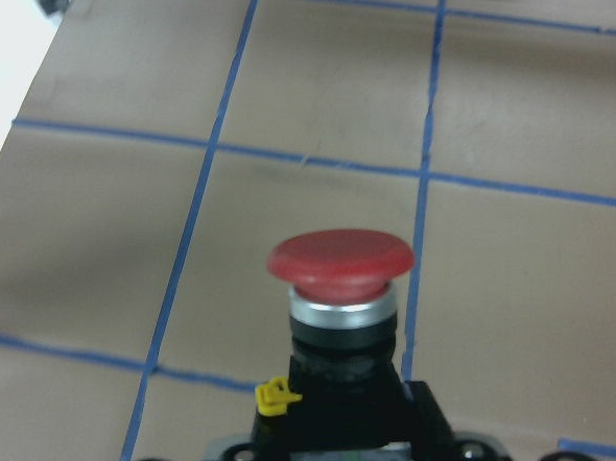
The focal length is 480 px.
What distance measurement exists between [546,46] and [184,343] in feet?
1.786

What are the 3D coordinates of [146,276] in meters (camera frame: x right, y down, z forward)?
(-0.164, 0.047, 0.491)

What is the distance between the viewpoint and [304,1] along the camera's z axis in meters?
0.616

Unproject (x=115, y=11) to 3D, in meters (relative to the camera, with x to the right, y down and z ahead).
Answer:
(-0.248, -0.282, 0.624)

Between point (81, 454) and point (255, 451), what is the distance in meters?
0.398

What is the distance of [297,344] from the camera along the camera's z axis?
12.6cm

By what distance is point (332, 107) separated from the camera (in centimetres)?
56.0

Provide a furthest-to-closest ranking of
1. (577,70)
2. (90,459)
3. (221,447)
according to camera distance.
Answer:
(577,70), (90,459), (221,447)

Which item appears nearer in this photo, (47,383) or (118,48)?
(47,383)

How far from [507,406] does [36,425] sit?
1.426ft

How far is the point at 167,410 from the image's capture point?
441 millimetres

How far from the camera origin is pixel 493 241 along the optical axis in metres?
0.500

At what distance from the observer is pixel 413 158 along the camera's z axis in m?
0.536

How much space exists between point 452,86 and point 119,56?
0.406 meters

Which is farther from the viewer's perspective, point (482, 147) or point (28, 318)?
point (482, 147)

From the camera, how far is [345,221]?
0.509 m

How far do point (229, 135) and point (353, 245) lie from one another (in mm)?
451

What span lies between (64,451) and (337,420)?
412 millimetres

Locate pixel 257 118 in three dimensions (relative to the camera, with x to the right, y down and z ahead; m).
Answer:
(-0.058, -0.129, 0.557)

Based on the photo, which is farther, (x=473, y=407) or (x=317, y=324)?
(x=473, y=407)

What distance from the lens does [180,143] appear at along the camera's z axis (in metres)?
0.548

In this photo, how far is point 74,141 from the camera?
55.5 centimetres

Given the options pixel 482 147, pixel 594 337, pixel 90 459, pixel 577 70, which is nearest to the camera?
pixel 90 459
